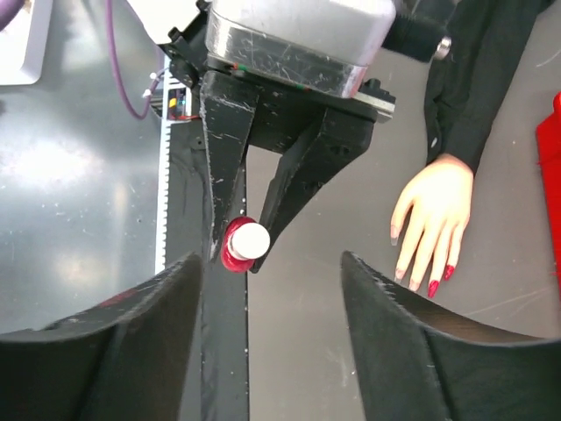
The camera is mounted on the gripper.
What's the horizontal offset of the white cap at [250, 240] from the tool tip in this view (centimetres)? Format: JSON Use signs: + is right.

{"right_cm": -0.9}

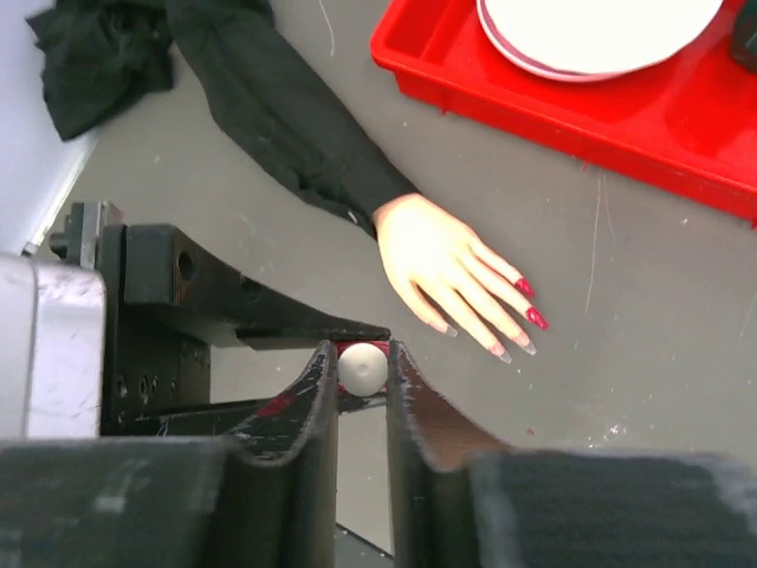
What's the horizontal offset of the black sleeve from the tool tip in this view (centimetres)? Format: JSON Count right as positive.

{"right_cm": -10.1}

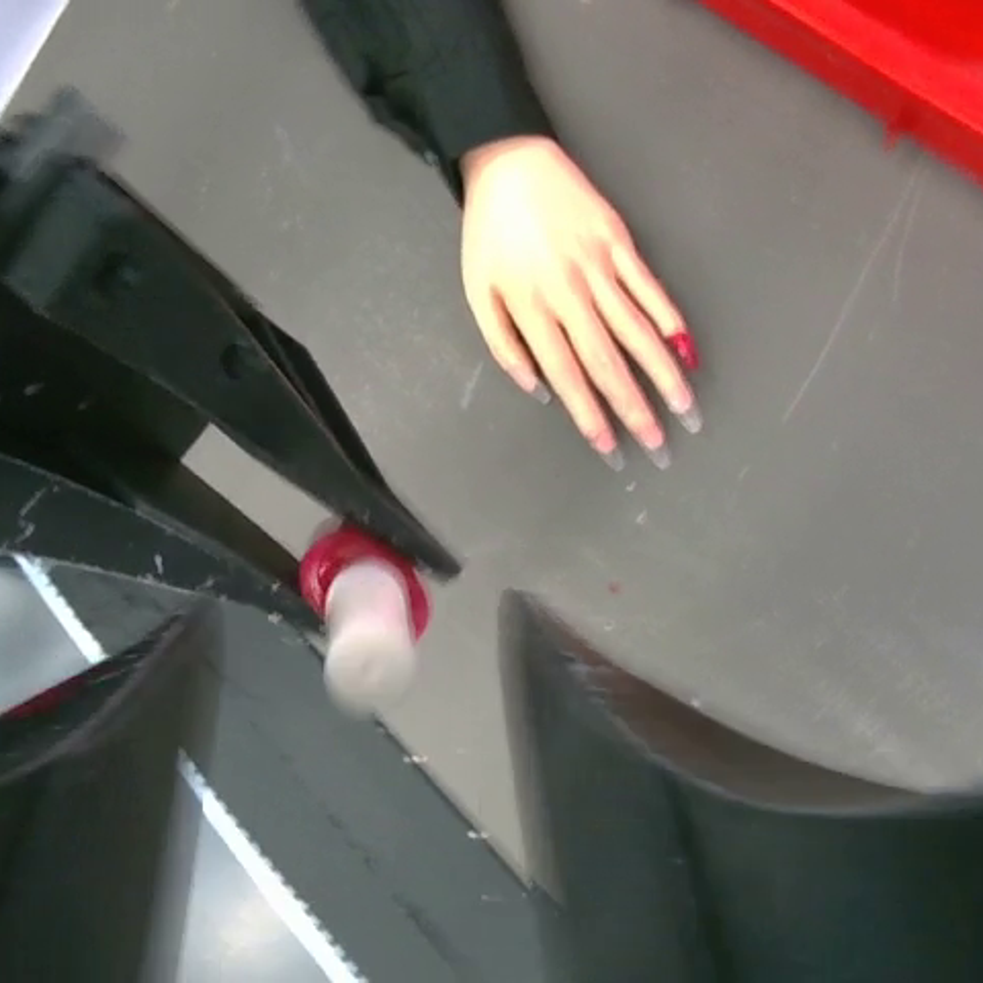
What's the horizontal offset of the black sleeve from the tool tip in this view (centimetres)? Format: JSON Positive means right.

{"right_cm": 3.2}

